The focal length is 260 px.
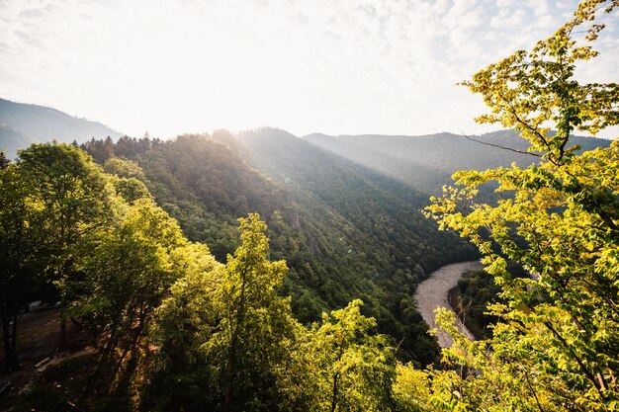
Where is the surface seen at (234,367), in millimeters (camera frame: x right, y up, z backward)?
(-3765, -8128, -13297)

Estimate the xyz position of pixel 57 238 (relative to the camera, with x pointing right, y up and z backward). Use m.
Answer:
(-18.73, -2.43, -19.62)

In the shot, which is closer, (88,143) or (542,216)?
(542,216)

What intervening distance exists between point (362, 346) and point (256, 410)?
24.6 feet

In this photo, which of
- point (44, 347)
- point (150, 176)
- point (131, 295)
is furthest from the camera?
point (150, 176)

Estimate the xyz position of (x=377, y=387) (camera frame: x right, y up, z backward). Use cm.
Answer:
(275, -739, -1071)

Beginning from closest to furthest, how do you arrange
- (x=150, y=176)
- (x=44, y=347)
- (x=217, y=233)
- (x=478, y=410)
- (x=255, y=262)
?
(x=478, y=410), (x=255, y=262), (x=44, y=347), (x=217, y=233), (x=150, y=176)

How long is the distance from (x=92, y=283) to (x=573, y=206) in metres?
23.7

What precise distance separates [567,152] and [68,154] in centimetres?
2998

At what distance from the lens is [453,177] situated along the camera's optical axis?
8.45 m

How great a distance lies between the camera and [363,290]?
72750 millimetres

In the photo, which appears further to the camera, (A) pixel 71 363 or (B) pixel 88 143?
(B) pixel 88 143

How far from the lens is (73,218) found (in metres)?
20.3

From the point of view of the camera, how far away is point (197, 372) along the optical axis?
17703mm

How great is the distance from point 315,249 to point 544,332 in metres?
69.6

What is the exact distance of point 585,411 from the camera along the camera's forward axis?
7293 millimetres

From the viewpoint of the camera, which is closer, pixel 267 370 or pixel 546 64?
pixel 546 64

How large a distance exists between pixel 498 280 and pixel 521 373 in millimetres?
4114

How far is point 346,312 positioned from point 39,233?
2173 centimetres

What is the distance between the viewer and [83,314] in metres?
15.8

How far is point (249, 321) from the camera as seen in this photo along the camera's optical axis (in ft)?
42.7

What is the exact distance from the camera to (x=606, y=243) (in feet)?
20.2

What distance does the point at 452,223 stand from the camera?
8.73 meters
